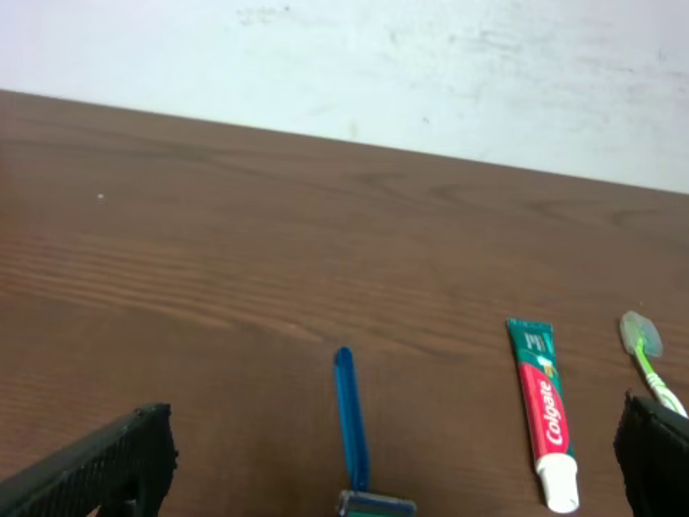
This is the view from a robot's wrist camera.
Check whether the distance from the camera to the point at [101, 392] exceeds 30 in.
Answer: No.
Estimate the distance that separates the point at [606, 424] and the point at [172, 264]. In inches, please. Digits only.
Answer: 13.0
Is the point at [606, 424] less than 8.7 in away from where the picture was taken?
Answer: No.
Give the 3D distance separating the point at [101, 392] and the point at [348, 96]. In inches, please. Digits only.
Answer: 16.5
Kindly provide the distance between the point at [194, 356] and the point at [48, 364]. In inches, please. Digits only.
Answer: 3.3
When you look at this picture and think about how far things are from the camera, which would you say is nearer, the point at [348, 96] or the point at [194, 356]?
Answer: point at [194, 356]
